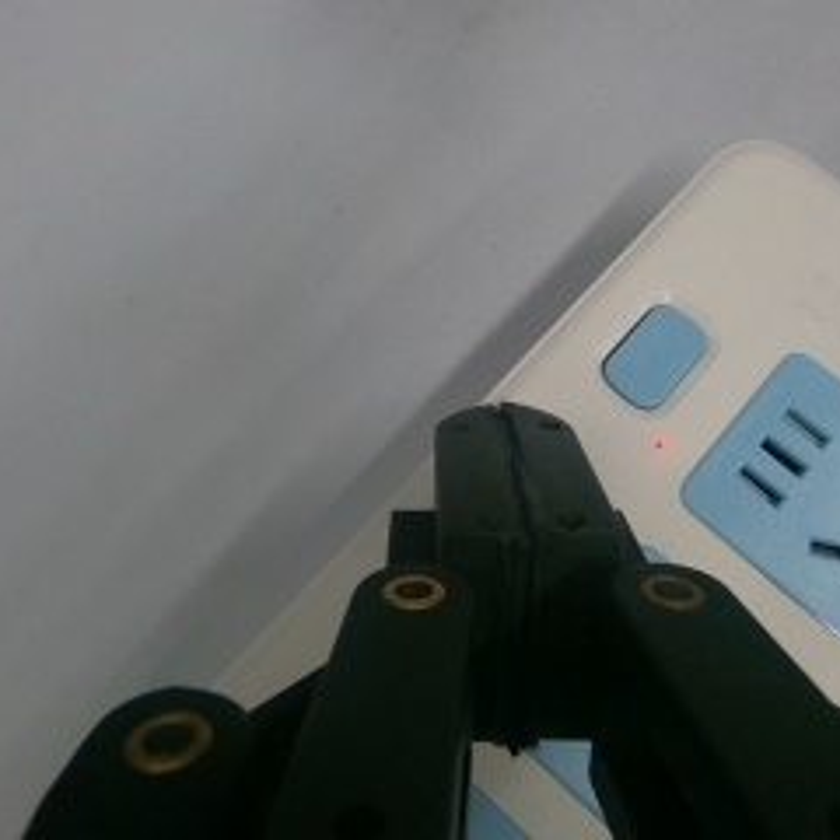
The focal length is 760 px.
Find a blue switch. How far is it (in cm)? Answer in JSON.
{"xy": [656, 355], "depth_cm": 12.3}
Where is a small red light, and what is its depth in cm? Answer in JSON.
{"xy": [656, 442], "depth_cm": 11.9}
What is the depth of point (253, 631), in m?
0.136
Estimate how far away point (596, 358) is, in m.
0.123
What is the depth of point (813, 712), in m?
0.056
